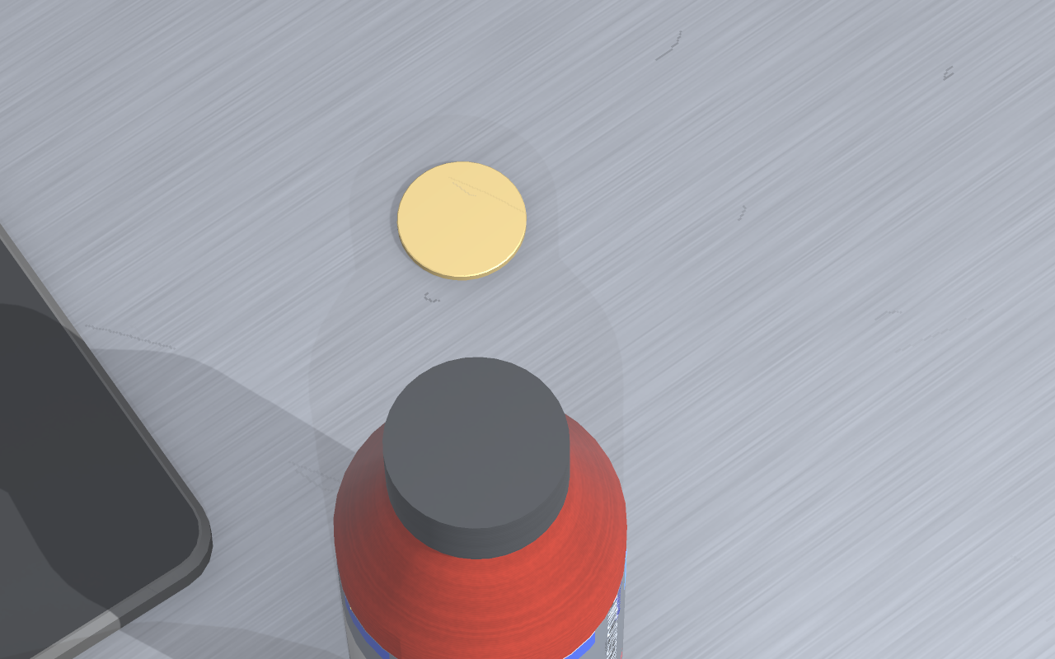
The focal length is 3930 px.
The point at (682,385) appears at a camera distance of 75.3cm.
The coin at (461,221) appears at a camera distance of 76.6cm.
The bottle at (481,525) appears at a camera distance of 62.2cm.
